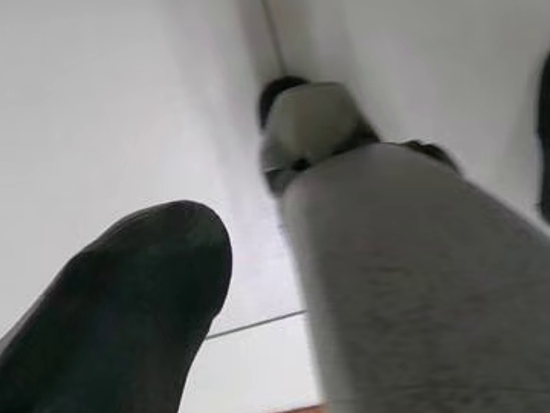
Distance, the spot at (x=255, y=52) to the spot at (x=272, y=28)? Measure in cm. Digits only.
2.7
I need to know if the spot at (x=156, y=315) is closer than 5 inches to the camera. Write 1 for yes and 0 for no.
1
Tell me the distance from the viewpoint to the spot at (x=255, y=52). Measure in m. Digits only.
0.579
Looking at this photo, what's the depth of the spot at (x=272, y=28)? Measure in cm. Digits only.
57.5
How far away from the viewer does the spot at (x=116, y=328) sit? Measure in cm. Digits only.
7.2
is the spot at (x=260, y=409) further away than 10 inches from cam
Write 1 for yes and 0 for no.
1
